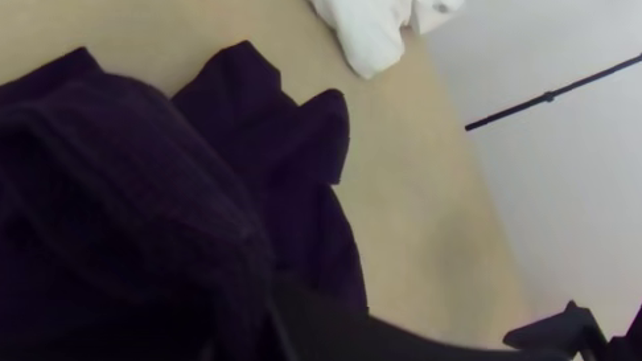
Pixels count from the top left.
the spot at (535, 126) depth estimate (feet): 5.5
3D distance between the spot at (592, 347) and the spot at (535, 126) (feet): 5.0
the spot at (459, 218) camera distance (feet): 1.8
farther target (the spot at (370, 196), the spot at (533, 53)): spot at (533, 53)
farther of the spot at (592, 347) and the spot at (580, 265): spot at (580, 265)
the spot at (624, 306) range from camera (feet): 5.4
